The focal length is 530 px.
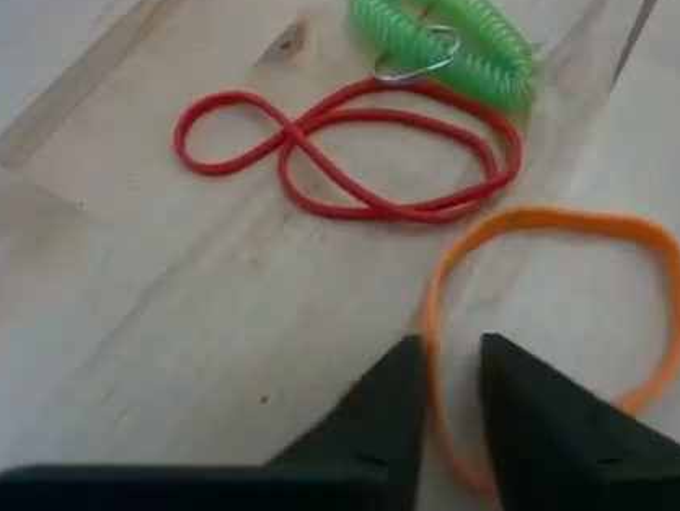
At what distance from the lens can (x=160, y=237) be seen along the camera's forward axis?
129 millimetres

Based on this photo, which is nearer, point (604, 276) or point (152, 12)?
point (604, 276)

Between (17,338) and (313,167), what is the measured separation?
7.5 centimetres

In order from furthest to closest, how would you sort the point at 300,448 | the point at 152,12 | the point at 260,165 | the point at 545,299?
the point at 152,12, the point at 260,165, the point at 545,299, the point at 300,448

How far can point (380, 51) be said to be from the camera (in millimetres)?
143

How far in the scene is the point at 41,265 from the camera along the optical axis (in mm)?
130

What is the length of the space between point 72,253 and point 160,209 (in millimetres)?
22

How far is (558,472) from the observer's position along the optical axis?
63 millimetres

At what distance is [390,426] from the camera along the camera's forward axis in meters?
0.07

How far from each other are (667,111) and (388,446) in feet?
0.39

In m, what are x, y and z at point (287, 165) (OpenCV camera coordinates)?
(-0.012, -0.022, 0.133)

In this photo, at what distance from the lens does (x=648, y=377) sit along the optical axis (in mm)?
103

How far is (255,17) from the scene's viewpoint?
154mm

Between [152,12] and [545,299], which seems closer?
[545,299]

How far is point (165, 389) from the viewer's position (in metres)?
0.12

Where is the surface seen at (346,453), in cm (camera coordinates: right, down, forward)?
(0.1, 2.3, 6.0)

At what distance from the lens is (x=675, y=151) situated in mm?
122

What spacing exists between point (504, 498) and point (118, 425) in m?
0.08

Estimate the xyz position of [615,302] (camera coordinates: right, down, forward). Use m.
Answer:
(0.061, 0.010, 0.110)

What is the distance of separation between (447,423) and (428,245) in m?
0.04

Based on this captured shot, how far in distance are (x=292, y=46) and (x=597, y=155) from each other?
0.09m

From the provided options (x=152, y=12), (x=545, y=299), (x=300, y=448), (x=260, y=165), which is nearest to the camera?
(x=300, y=448)

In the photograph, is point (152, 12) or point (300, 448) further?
point (152, 12)
